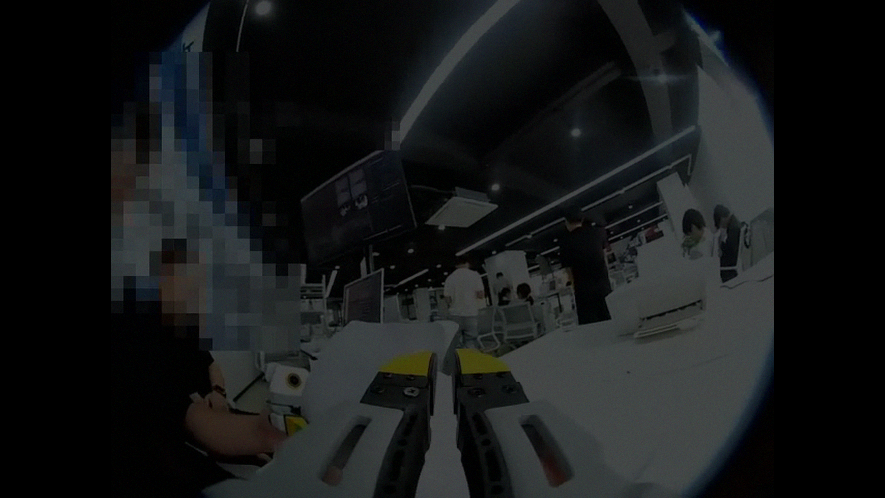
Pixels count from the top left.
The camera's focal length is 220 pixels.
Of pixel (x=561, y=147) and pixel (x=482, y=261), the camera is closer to pixel (x=561, y=147).
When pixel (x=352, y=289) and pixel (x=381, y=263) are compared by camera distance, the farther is pixel (x=381, y=263).
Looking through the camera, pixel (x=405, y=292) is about 5.31 m away.
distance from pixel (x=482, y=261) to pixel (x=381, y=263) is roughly 2.63 m
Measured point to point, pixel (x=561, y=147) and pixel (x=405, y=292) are 4.57 m apart.
